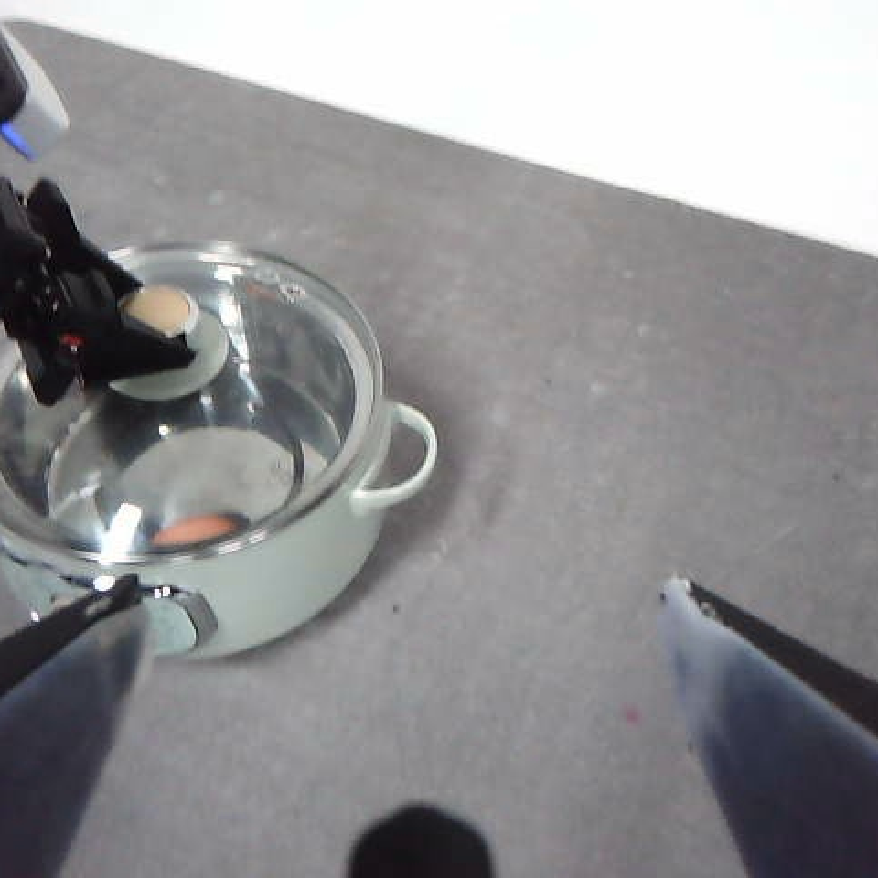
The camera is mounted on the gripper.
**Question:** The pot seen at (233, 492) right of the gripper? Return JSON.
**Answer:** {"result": false}

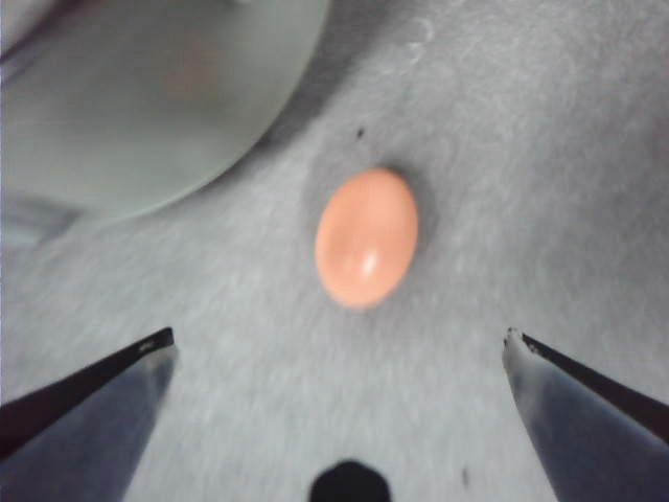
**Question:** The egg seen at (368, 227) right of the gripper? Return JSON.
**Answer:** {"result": true}

